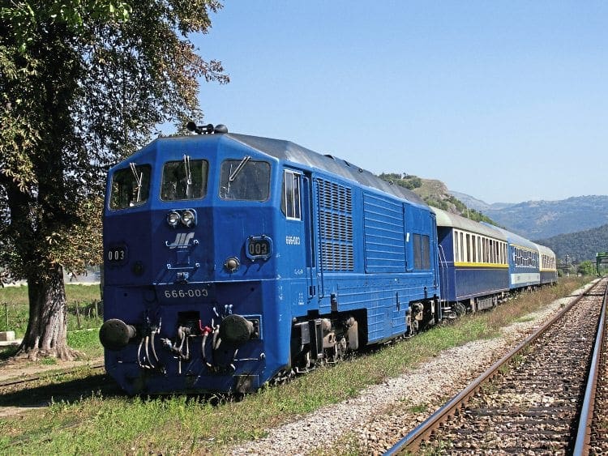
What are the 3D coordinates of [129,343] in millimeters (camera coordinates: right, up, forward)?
(-2344, -1545, 10148)

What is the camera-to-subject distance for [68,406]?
10258mm

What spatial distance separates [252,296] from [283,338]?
695mm

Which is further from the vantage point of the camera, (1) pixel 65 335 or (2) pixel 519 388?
(1) pixel 65 335

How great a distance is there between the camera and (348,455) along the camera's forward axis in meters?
7.06

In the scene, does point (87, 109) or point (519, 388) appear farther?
point (87, 109)

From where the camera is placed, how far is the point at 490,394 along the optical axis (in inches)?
406

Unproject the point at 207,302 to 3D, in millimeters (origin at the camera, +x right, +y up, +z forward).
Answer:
(-1282, -987, 10008)

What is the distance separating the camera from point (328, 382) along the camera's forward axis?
11.1 metres

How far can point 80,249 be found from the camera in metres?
16.2

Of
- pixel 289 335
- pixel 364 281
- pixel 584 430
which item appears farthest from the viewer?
pixel 364 281

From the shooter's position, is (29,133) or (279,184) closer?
(279,184)

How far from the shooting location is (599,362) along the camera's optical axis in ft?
44.3

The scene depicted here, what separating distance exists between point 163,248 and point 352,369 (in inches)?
158

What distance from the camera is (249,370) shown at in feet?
32.4

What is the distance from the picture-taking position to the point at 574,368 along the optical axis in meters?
12.9

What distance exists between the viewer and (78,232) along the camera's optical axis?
1638 cm

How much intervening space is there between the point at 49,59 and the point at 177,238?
7.98 metres

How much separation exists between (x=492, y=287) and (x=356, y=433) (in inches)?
947

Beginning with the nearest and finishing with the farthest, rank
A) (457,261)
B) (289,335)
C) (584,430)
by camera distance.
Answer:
(584,430) → (289,335) → (457,261)

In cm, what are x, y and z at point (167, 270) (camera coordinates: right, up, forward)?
(-183, -58, 1013)

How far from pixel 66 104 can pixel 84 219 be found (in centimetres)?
255

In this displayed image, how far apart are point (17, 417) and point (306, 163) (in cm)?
537
